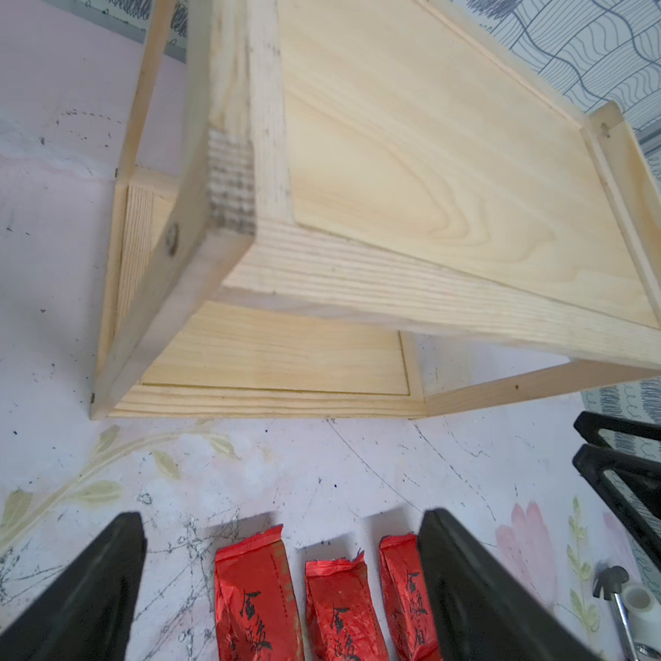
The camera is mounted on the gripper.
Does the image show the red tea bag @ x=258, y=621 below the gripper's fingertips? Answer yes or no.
yes
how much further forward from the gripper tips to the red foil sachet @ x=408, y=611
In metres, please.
~0.102 m
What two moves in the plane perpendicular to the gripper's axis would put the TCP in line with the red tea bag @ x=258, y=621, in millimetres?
15 mm to the left / 177 mm down
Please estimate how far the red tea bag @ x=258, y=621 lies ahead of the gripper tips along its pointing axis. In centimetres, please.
~6.8 cm
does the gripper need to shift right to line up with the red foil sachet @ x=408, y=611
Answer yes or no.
yes
